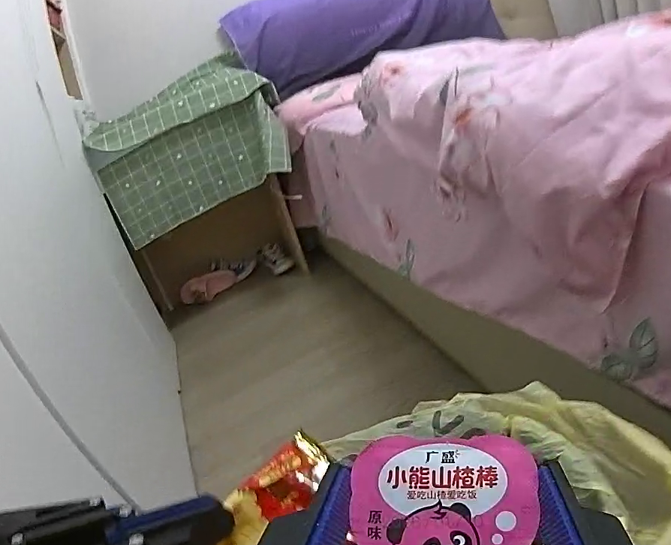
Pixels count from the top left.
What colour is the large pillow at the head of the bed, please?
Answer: The large pillow is purple.
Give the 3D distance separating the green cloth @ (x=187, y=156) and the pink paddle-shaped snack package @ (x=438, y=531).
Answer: About 1.53 m
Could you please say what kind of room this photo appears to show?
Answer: It appears to show a bedroom.
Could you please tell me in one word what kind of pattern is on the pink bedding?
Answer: Floral
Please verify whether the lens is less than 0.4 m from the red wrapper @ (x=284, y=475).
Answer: Yes
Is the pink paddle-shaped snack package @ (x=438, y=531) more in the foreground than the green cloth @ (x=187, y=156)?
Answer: Yes
